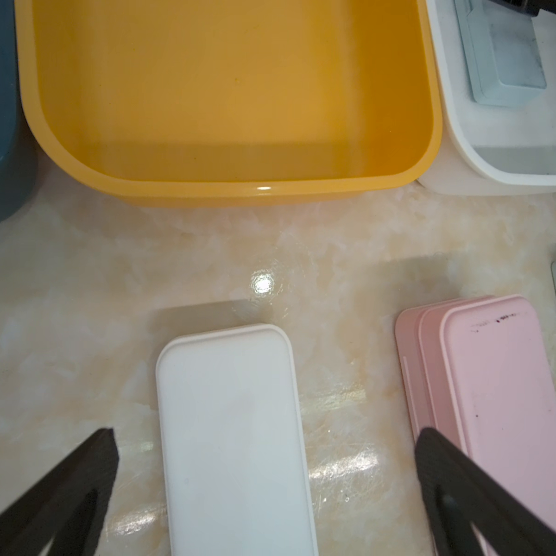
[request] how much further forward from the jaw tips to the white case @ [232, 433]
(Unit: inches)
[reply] about 2.7 in
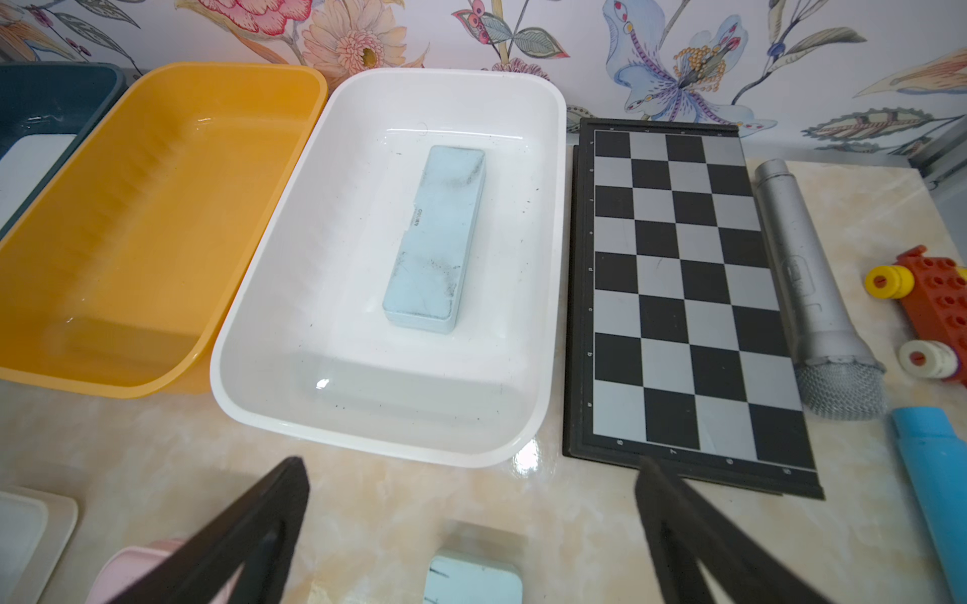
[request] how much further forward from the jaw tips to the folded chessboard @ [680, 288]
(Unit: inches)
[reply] about 7.6 in
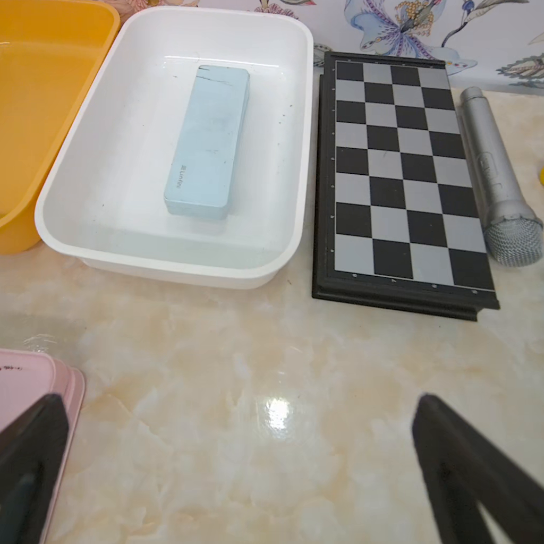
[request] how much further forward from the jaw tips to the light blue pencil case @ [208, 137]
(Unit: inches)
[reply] about 12.8 in
